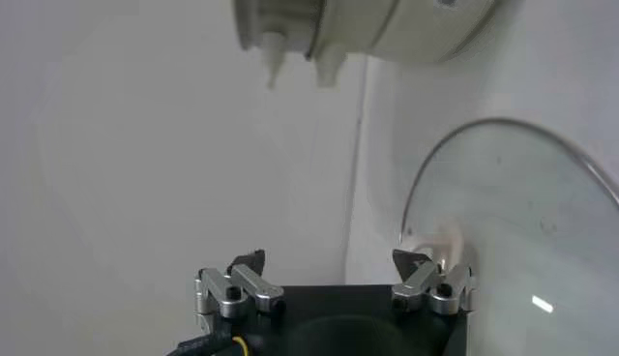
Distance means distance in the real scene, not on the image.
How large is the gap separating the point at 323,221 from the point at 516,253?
480mm

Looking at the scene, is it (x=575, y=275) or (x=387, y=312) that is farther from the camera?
(x=575, y=275)

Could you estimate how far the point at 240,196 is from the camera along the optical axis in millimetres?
661

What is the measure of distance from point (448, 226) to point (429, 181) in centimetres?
6.3

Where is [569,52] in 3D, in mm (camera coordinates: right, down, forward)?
(168, -84, 206)

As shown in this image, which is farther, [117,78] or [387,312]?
[117,78]

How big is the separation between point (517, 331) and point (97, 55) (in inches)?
28.46

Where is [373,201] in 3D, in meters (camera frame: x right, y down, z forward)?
(0.106, 0.036, 0.549)

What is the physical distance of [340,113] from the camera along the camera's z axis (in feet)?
2.145

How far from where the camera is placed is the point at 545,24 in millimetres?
223

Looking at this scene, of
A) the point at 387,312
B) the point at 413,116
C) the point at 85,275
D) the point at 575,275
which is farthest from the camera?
the point at 85,275

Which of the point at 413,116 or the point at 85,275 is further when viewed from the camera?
the point at 85,275

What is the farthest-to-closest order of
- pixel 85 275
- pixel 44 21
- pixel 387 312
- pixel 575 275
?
pixel 85 275 → pixel 44 21 → pixel 575 275 → pixel 387 312

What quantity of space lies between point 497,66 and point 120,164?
2.096 feet

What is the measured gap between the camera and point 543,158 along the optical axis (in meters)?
0.218

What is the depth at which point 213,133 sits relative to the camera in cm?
62.8

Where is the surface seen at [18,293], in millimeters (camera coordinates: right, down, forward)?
(-595, 228, 638)

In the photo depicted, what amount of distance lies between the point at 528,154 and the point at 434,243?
0.481 ft

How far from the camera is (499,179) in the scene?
0.257 m

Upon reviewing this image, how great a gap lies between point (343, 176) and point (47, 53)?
1.946ft

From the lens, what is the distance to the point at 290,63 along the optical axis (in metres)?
0.621

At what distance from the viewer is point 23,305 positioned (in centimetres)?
64.5

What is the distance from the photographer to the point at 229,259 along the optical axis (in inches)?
27.03
